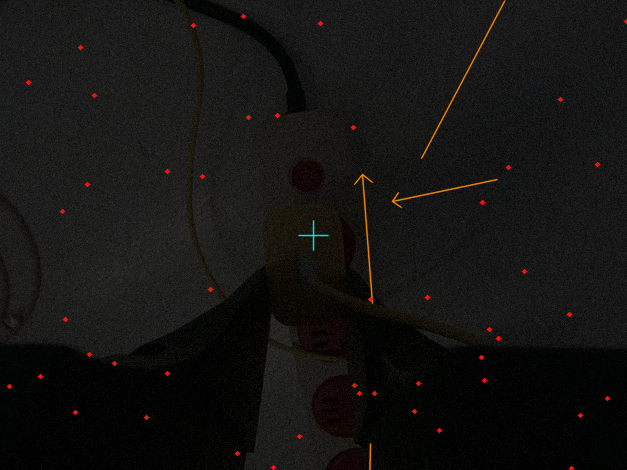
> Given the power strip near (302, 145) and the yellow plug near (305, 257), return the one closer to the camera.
the yellow plug
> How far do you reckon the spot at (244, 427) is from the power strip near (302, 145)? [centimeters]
around 12.6 cm
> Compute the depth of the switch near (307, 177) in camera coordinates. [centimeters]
around 18.8 cm
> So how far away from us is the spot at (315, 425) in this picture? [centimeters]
around 21.1 cm
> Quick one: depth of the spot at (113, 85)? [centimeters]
around 21.1 cm
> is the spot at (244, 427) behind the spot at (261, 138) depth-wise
nope
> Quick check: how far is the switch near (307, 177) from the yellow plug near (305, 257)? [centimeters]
around 6.6 cm
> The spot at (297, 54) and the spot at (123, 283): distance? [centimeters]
around 16.6 cm
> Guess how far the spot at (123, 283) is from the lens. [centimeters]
around 22.8 cm
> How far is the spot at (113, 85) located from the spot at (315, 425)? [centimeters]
around 21.9 cm
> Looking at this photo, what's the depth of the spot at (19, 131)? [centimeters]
around 21.5 cm
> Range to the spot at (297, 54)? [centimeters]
around 20.7 cm
